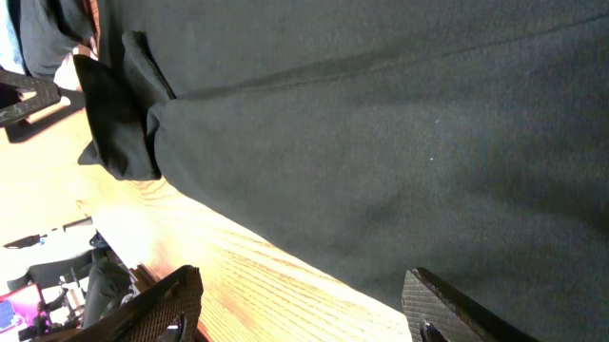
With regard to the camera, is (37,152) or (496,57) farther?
(37,152)

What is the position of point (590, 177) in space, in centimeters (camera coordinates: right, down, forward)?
(9.3, 0.2, 9.9)

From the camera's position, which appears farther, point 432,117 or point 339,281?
point 339,281

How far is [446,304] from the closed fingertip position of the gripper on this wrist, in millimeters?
43

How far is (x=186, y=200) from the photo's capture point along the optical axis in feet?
1.103

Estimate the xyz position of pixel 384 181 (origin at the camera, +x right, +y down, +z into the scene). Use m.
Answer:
(0.041, 0.006, 0.153)

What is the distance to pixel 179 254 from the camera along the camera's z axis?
0.392 m

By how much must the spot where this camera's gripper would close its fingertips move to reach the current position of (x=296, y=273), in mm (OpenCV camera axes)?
(-4, 40, 128)

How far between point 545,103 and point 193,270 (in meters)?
0.125

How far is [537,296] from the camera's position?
11.6 cm

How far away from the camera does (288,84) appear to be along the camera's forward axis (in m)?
0.185

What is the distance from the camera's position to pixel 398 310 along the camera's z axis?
16.4 centimetres

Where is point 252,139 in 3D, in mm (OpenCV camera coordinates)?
(-35, -22, 223)

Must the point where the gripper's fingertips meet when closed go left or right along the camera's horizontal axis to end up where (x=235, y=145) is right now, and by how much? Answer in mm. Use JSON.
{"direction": "left", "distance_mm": 51}

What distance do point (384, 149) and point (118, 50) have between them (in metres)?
0.379

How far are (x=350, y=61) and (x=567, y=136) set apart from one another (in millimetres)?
92

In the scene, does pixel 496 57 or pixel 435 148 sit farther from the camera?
pixel 435 148

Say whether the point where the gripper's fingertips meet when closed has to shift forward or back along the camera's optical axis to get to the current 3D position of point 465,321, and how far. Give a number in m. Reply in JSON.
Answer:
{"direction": "back", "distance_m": 0.034}

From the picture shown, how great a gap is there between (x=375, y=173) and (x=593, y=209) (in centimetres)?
8.2

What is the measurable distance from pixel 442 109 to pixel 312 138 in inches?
2.99

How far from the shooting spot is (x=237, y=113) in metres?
0.230

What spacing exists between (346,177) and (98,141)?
287 mm

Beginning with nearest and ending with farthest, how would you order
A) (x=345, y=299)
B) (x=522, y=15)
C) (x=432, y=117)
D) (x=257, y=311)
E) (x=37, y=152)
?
(x=522, y=15) → (x=432, y=117) → (x=345, y=299) → (x=257, y=311) → (x=37, y=152)

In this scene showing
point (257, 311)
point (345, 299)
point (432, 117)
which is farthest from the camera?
point (257, 311)

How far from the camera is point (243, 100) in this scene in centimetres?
22.2

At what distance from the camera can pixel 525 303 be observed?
0.120 meters

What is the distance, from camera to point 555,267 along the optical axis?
0.110m
